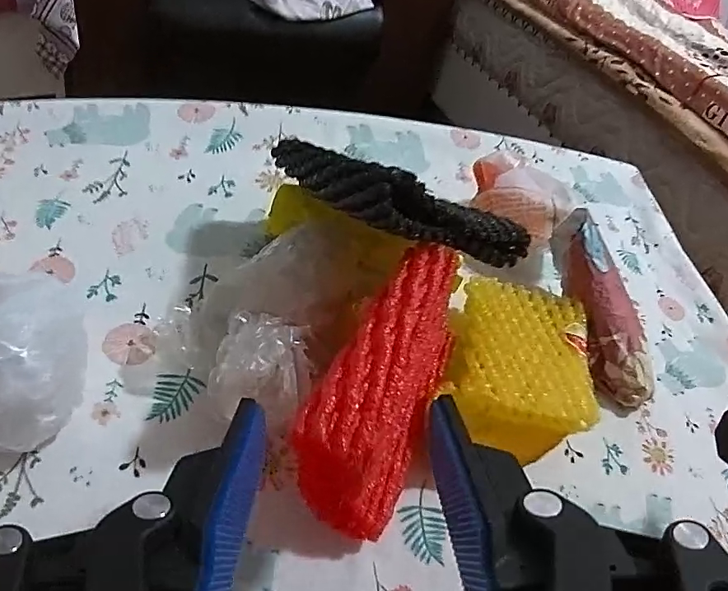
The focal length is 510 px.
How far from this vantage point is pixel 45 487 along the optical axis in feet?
0.460

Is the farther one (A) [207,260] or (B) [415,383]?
(A) [207,260]

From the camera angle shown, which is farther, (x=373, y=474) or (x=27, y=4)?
(x=27, y=4)

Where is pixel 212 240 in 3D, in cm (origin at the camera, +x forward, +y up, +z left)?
(23.7, 2.6, 7.3)

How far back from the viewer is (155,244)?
0.746ft

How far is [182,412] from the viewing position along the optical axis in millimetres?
175

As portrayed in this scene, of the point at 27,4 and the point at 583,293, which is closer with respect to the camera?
the point at 583,293

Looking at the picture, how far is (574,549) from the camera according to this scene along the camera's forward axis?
0.066 meters

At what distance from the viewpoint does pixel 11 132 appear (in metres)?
0.248

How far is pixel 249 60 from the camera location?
102.7 cm

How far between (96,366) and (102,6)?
103.1 centimetres

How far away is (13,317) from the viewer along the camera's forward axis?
12.5 centimetres

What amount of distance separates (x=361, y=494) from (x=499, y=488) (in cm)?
6.1

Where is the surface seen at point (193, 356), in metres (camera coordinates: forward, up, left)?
(0.183, -0.023, 0.064)

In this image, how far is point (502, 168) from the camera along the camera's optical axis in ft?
0.898

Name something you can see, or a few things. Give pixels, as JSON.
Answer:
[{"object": "clear plastic wrapper", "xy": [263, 351]}, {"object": "black foam net", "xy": [403, 203]}, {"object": "red foam net", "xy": [382, 384]}, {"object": "yellow foam net", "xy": [526, 360]}]

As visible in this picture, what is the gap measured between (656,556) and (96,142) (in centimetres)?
31.5

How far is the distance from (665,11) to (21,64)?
1519 mm
